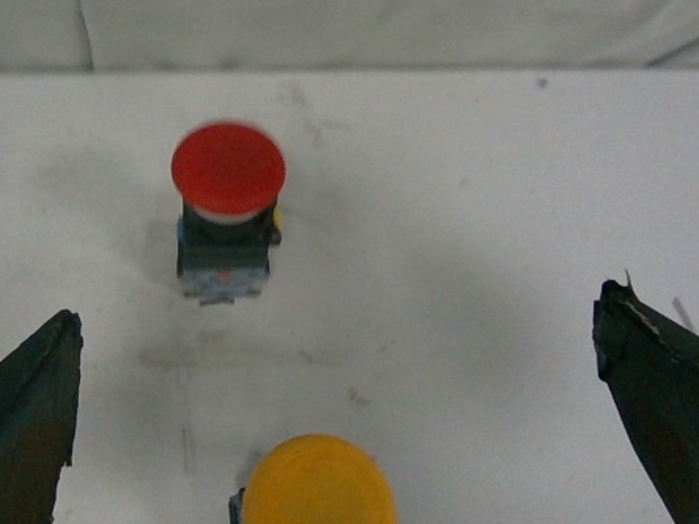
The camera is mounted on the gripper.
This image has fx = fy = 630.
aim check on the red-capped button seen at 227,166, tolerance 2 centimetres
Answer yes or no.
no
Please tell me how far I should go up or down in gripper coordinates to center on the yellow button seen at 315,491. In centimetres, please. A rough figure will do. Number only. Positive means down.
7
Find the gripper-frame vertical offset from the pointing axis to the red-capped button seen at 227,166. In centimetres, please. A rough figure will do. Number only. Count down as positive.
3
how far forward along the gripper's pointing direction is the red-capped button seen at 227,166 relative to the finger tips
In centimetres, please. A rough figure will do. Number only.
10
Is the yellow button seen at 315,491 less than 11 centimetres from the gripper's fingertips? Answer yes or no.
yes
